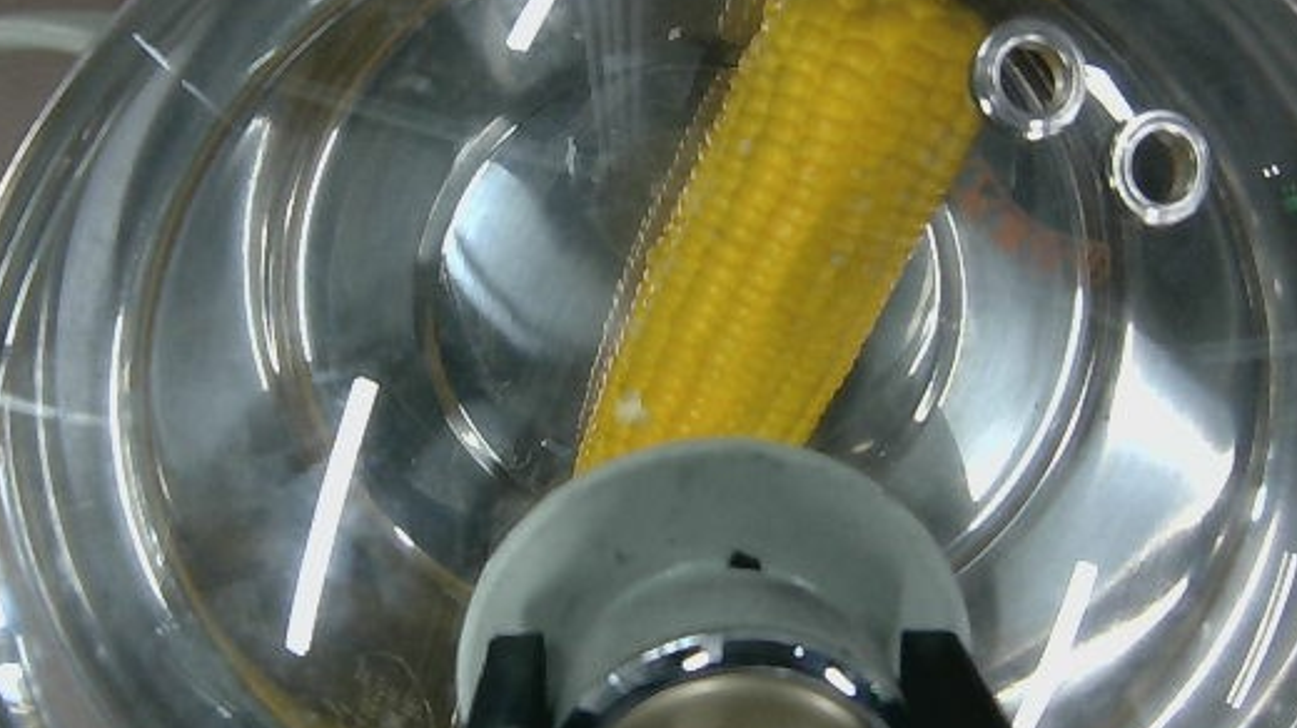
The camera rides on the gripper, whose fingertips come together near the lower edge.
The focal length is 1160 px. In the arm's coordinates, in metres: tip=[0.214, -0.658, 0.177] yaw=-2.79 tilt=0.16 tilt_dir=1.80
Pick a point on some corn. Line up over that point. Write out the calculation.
Corn: pixel (834, 148)
Going straight down, the gripper lands at: (721, 696)
Offset right in the picture ≈ 0.025 m
Offset up in the picture ≈ 0.064 m
Picture right, in the arm's axes = (cos(yaw), sin(yaw)) = (cos(-2.79), sin(-2.79)) = (-0.939, -0.344)
Picture up, in the arm's axes = (-sin(yaw), cos(yaw)) = (0.344, -0.939)
Move = offset right × picture right + offset up × picture up = 0.025 × (-0.939, -0.344) + 0.064 × (0.344, -0.939) = (-0.001, -0.069) m
Target = tip + move = (0.214, -0.658) + (-0.001, -0.069) = (0.213, -0.727) m
Length of the move = √((-0.001)² + (-0.069)²) = 0.069 m
Lined up already (within 0.02 m)? 0.069 ≥ 0.02, so no
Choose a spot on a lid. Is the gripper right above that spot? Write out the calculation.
Lid: pixel (313, 230)
Going straight down, the gripper lands at: (721, 696)
Offset right in the picture ≈ -0.086 m
Offset up in the picture ≈ 0.041 m
Picture right, in the arm's axes = (cos(yaw), sin(yaw)) = (cos(-2.79), sin(-2.79)) = (-0.939, -0.344)
Picture up, in the arm's axes = (-sin(yaw), cos(yaw)) = (0.344, -0.939)
Move = offset right × picture right + offset up × picture up = -0.086 × (-0.939, -0.344) + 0.041 × (0.344, -0.939) = (0.095, -0.009) m
Target = tip + move = (0.214, -0.658) + (0.095, -0.009) = (0.309, -0.667) m
Length of the move = √(0.095² + (-0.009)²) = 0.095 m
Lined up (within 0.02 m)? 0.095 ≥ 0.02, so no
